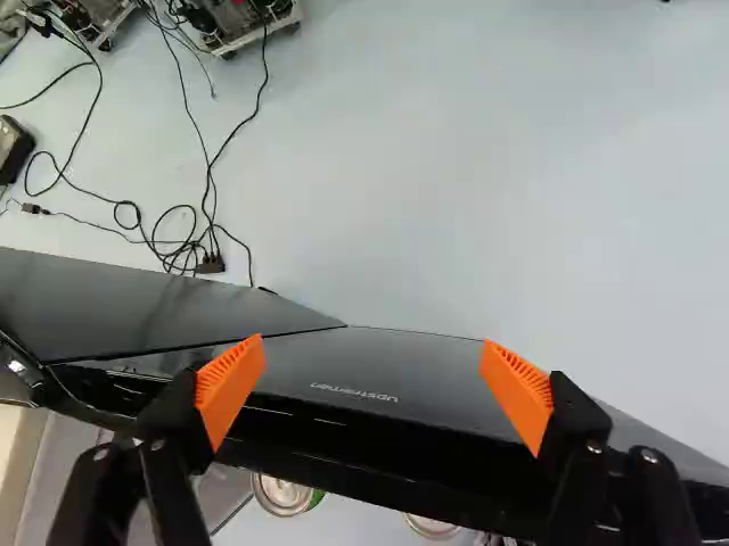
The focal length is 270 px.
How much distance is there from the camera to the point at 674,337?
30.30 inches

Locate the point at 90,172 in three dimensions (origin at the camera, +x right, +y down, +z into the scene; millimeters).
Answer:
(-1481, -583, 1381)

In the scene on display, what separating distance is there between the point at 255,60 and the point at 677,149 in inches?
65.10

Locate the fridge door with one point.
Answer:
(366, 370)

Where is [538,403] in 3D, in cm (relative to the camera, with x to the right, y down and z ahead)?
(7.3, 5.3, 12.2)

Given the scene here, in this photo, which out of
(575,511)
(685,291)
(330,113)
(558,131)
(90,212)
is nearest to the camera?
(575,511)

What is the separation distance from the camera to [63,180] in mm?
1418

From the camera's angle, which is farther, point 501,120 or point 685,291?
point 501,120

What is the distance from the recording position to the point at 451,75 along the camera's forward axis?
3.327 ft

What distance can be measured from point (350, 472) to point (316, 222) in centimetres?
98.2

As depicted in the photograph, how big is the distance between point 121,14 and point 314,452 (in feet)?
7.818

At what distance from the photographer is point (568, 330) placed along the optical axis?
83.1cm

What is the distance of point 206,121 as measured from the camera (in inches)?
49.03

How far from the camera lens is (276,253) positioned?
3.574 ft

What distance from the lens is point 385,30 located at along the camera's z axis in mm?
1094

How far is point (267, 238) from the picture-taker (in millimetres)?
1107

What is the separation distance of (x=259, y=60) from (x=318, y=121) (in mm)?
457
